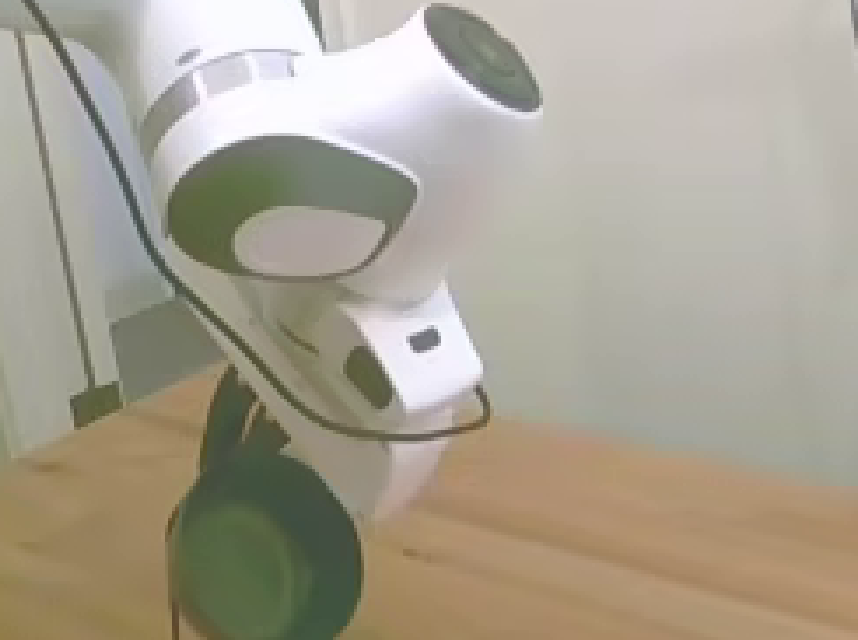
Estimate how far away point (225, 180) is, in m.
0.569
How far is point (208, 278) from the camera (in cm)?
76.8
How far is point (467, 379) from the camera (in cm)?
70.3
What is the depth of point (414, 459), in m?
0.701
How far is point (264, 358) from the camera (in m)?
0.751
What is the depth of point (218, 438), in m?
0.805
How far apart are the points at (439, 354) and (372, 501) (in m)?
0.087
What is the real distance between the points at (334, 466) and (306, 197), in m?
0.211
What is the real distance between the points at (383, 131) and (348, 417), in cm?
19.2
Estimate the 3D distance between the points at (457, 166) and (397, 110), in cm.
4.1
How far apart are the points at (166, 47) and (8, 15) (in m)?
0.069
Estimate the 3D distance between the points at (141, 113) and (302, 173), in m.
0.088
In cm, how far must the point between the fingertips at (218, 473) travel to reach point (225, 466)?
2.7
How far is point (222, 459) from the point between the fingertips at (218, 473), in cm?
2.7
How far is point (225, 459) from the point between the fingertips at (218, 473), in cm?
3.0
